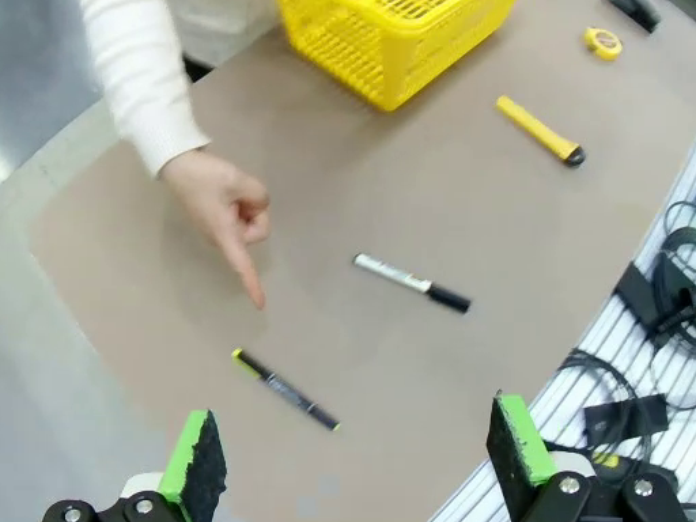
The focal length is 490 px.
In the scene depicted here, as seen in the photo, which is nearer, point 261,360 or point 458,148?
point 261,360

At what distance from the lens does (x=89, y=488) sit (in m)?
1.232

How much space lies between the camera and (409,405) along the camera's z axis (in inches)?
19.35

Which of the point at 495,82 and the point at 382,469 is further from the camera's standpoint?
the point at 495,82

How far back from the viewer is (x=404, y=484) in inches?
18.18

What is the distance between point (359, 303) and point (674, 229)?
617 millimetres

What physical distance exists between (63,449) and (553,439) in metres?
1.386

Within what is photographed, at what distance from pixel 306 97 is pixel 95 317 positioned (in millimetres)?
389

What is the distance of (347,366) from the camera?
0.506 m

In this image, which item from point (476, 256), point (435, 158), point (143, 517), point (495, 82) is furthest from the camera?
point (495, 82)

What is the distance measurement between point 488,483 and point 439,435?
185 millimetres

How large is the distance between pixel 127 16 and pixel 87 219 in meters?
0.256

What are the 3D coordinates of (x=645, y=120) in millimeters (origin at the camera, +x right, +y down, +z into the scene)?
(461, -222, 646)

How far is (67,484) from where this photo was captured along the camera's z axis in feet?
4.033

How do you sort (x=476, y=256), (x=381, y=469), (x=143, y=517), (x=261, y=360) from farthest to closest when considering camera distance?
(x=476, y=256) > (x=261, y=360) > (x=381, y=469) > (x=143, y=517)

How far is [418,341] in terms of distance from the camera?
0.517 metres

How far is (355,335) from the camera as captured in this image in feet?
1.699

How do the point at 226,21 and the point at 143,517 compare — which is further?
the point at 226,21

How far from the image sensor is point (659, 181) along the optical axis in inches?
23.83

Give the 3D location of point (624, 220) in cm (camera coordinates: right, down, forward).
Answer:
(36.6, -5.6, 57.8)

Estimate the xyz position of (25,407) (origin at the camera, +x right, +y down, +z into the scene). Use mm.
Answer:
(-1053, 467, 1307)

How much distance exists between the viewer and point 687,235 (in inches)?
28.60

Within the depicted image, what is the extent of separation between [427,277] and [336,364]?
141mm
